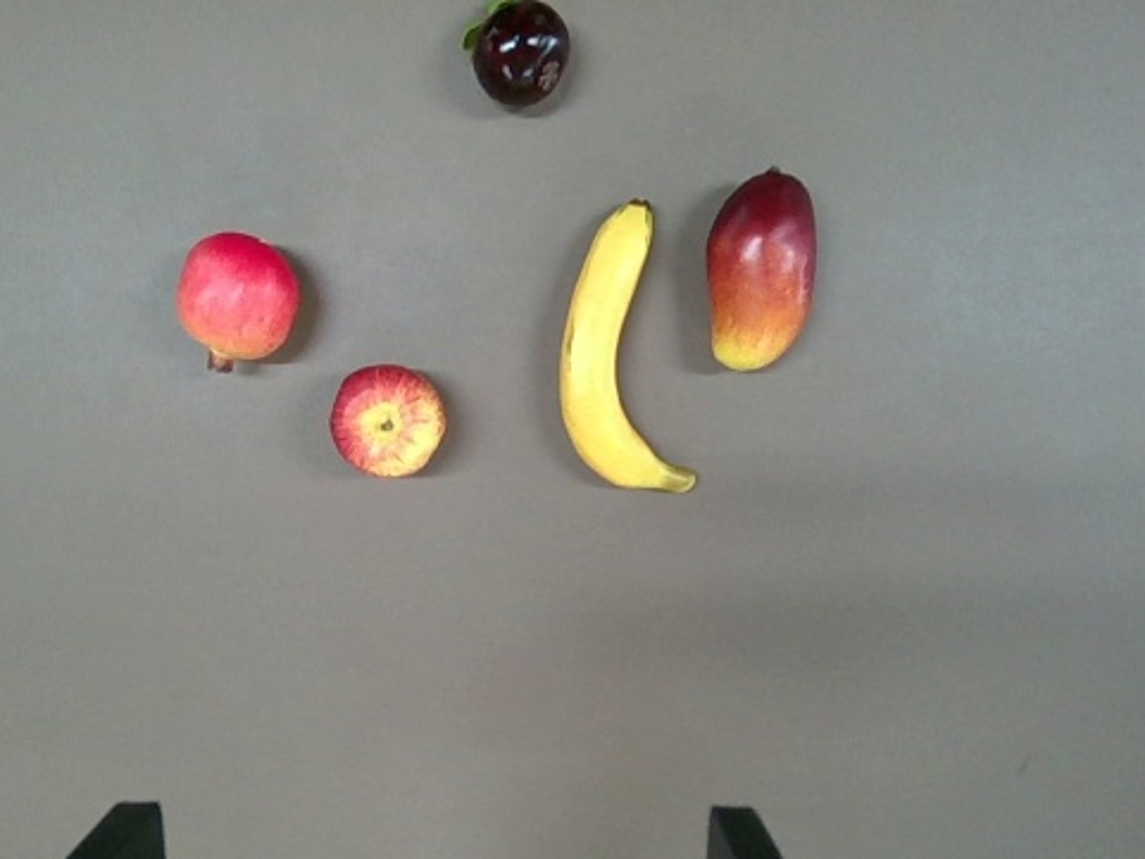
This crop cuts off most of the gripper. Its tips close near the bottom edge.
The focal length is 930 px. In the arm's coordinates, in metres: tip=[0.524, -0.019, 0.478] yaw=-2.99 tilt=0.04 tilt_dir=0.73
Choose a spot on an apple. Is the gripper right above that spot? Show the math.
Apple: pixel (389, 419)
Where the gripper would land: (505, 516)
Error right in the picture ≈ -0.070 m
Error up in the picture ≈ 0.069 m
Picture right, in the arm's axes = (cos(yaw), sin(yaw)) = (cos(-2.99), sin(-2.99)) = (-0.989, -0.151)
Picture up, in the arm's axes = (-sin(yaw), cos(yaw)) = (0.151, -0.989)
Move = error right * picture right + error up * picture up = -0.070 * (-0.989, -0.151) + 0.069 * (0.151, -0.989) = (0.080, -0.058) m
Target = tip + move = (0.524, -0.019) + (0.080, -0.058) = (0.604, -0.077) m
Length of the move = sqrt(0.080^2 + (-0.058)^2) = 0.099 m
Lined up (within 0.02 m)? 0.099 >= 0.02, so no
